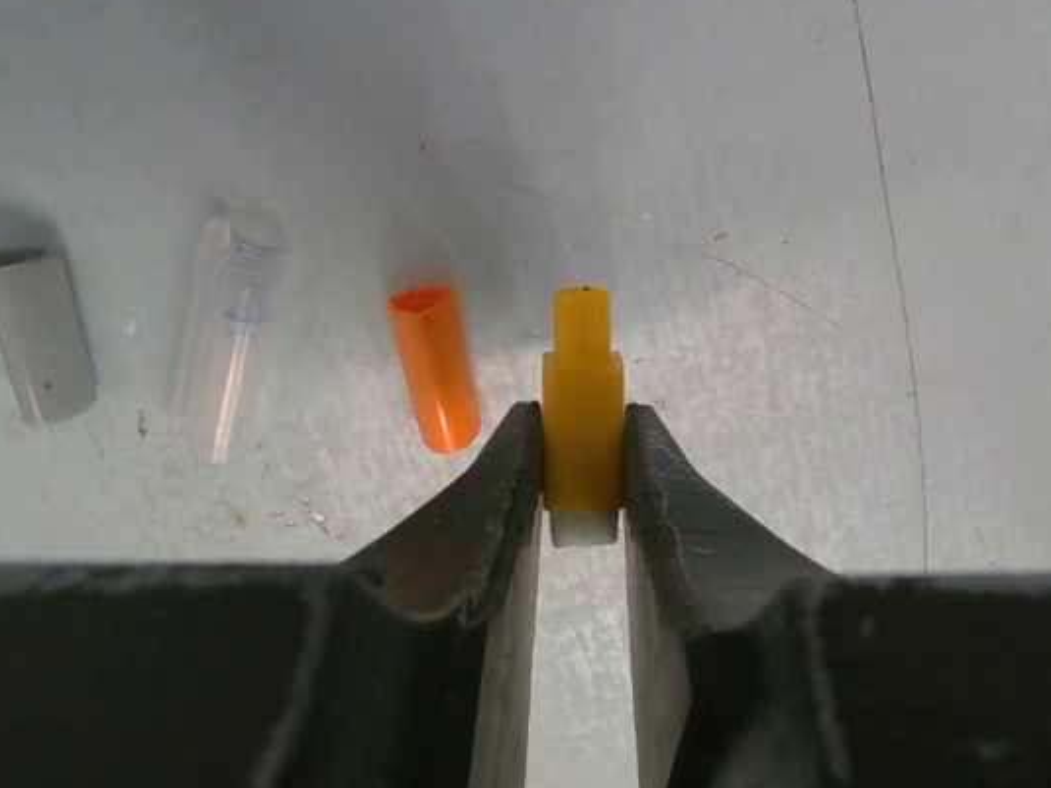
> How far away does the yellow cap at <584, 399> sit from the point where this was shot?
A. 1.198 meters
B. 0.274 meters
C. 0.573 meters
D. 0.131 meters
D. 0.131 meters
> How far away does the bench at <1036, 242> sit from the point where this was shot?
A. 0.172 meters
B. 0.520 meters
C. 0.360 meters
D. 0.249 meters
A. 0.172 meters
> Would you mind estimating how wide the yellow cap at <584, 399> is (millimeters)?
13 millimeters
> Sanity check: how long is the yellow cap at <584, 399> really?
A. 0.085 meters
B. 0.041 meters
B. 0.041 meters
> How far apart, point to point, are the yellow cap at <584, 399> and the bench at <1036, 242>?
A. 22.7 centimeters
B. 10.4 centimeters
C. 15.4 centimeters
B. 10.4 centimeters
